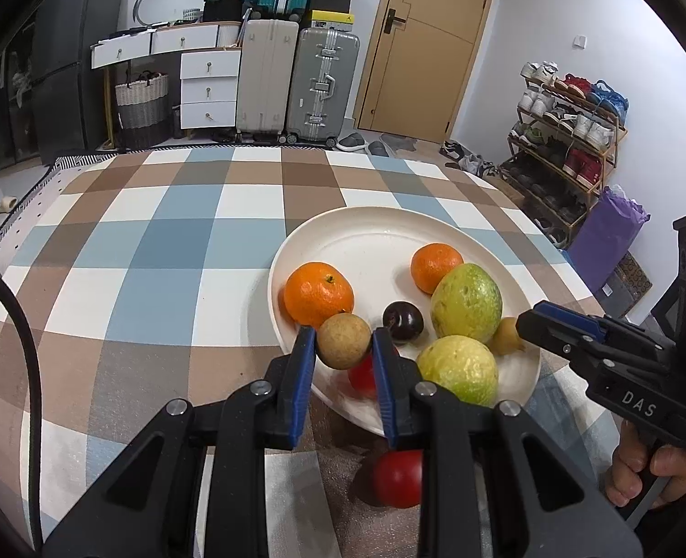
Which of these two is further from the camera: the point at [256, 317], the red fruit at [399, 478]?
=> point at [256, 317]
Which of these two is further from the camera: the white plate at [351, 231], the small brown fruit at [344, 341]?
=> white plate
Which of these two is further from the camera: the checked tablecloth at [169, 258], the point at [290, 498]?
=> checked tablecloth at [169, 258]
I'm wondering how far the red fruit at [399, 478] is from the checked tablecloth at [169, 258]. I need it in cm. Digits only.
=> 25.3
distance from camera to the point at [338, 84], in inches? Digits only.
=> 56.8
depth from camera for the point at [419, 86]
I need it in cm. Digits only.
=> 212.8
